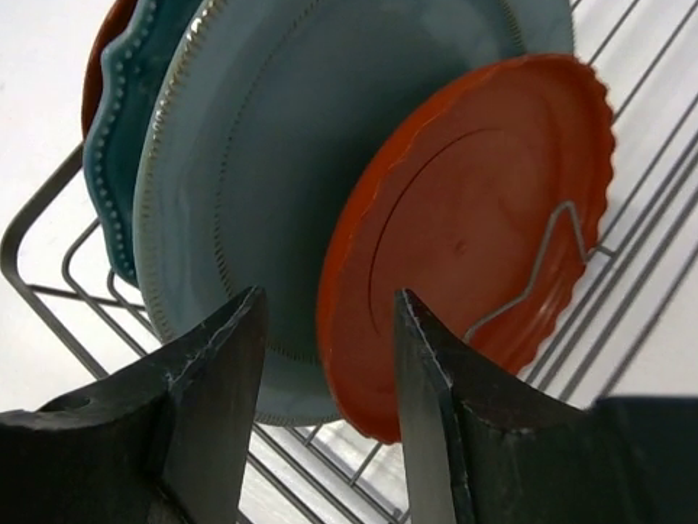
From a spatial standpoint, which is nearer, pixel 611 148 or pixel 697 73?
pixel 611 148

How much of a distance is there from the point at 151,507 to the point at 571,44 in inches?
10.15

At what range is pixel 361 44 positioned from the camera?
18.7 cm

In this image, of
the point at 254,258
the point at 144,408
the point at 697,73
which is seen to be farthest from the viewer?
the point at 697,73

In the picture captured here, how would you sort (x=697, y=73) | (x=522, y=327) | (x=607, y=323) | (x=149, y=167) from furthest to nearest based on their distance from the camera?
1. (x=697, y=73)
2. (x=607, y=323)
3. (x=522, y=327)
4. (x=149, y=167)

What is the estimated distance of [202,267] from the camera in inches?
7.02

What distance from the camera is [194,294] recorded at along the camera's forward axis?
180 mm

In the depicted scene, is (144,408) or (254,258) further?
(254,258)

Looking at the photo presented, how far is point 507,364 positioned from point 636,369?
73 mm

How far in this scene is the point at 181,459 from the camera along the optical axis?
0.08 m

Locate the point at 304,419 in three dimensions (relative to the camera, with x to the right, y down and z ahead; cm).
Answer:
(-1.8, 6.5, 23.9)

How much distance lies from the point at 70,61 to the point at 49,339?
232mm

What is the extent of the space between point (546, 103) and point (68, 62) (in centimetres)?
39.9

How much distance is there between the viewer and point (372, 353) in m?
0.21

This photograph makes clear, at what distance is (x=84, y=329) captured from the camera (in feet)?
1.22

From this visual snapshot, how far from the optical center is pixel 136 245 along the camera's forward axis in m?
0.16

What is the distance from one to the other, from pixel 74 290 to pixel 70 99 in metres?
0.18

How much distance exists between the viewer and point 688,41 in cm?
34.2

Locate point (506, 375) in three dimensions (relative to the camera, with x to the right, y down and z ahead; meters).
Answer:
(0.025, 0.018, 0.090)

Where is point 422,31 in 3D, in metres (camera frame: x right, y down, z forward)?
(0.027, -0.084, 0.202)

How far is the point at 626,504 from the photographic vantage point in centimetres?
3.2

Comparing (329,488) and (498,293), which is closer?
(498,293)

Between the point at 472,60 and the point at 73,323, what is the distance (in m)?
0.30
